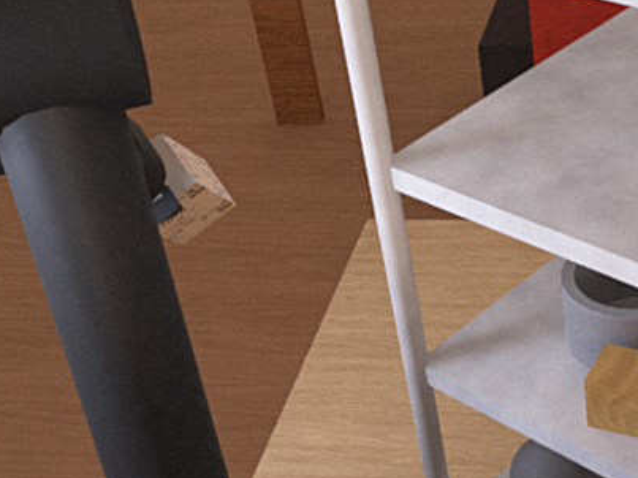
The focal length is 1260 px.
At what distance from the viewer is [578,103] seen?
2.447 ft

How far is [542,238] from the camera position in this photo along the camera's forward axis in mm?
650

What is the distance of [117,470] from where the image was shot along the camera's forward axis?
0.807 meters

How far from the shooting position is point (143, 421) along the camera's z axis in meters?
0.789

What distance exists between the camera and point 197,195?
4.174ft
